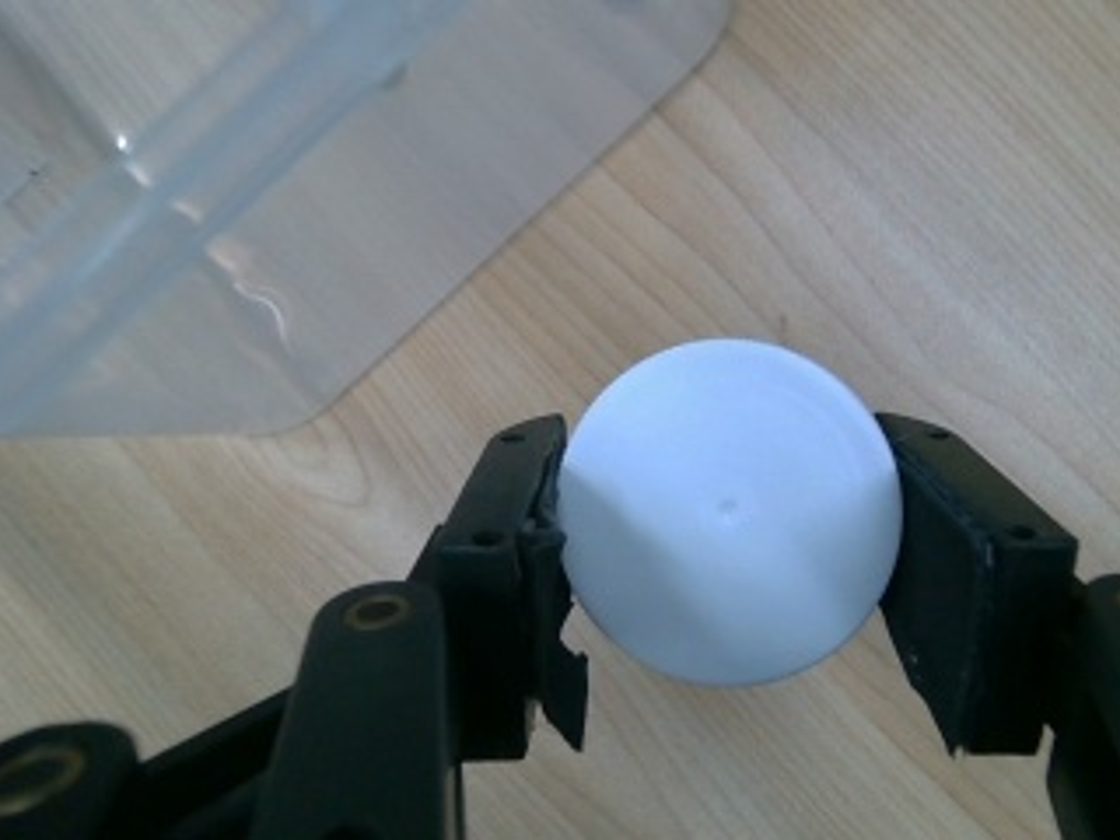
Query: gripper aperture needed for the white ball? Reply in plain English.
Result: Maybe 1.6 inches.
